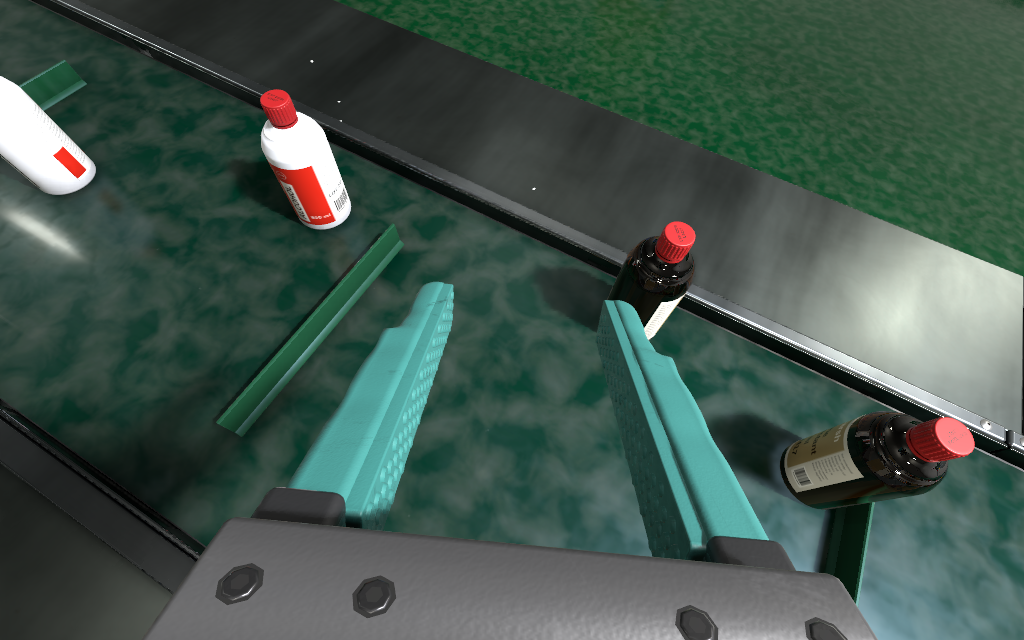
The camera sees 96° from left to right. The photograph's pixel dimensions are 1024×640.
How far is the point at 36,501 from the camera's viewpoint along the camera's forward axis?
1.478ft

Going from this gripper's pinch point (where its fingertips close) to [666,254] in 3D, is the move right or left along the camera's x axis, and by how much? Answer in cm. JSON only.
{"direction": "right", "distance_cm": 14.2}

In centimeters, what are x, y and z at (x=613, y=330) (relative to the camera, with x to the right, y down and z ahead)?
(3.2, 0.3, 14.4)

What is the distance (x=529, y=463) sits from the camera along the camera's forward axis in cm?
49.9

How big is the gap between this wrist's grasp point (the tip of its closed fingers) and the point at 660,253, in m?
0.317

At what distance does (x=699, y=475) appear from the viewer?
8.8 cm

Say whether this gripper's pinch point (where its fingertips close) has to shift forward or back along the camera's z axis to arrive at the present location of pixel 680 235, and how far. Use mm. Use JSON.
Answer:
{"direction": "forward", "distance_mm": 262}

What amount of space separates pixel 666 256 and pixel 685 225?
0.033 metres

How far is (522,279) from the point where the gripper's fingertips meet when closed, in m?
0.443

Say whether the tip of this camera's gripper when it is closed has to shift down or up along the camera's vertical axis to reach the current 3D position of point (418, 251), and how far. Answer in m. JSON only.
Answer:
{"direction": "up", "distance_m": 0.089}

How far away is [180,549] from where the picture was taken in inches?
16.98

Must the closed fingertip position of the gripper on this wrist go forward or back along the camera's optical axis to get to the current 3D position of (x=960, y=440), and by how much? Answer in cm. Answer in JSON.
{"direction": "forward", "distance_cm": 18.3}

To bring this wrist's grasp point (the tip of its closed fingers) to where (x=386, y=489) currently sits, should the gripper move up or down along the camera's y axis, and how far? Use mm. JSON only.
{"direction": "down", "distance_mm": 35}

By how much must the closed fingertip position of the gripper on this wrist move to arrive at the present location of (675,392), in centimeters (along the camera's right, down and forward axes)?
(3.5, 2.1, -5.4)

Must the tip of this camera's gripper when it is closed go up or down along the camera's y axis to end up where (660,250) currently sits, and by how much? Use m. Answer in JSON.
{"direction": "up", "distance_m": 0.064}

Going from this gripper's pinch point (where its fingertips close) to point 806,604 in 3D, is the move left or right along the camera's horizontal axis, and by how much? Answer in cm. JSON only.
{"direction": "right", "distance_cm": 3.1}

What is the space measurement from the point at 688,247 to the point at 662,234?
1.04 inches

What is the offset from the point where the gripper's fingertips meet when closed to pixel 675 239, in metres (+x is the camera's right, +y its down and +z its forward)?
(0.146, -0.072, 0.259)

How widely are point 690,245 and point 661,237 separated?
27 millimetres

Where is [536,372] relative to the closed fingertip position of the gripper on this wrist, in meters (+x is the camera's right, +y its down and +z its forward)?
(0.024, 0.065, 0.380)
